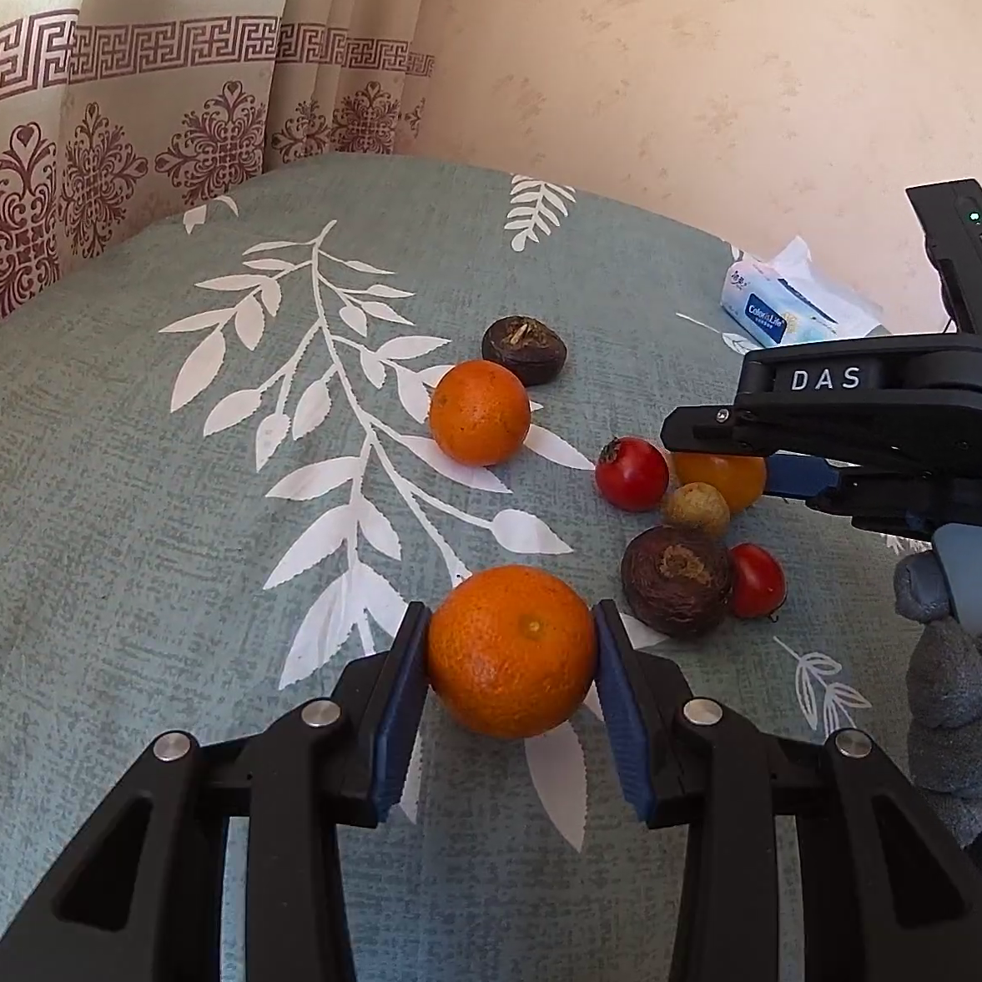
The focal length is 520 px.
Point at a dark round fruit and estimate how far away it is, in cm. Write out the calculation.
Location: (523, 345)
Edge pixels: (490, 325), (560, 370)
Size in pixels = √((560 - 490)² + (370 - 325)²) = 83 px
Actual size ≈ 3.9 cm
Depth = focal length · actual size / size in pixels = 520 · 3.9 / 83 = 24.4 cm
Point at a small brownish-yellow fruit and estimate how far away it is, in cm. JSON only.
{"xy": [699, 507], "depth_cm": 18.0}
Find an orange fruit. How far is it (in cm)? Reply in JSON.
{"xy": [509, 635], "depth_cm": 9.9}
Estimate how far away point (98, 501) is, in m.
0.132
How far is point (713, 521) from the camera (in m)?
0.182
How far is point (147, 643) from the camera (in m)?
0.112
